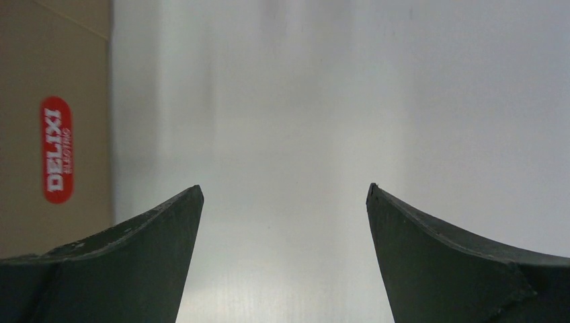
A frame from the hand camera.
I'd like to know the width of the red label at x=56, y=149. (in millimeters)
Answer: 21 millimeters
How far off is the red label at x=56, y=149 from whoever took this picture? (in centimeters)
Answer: 20.9 centimeters
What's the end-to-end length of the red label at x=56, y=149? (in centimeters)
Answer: 7.9 centimeters
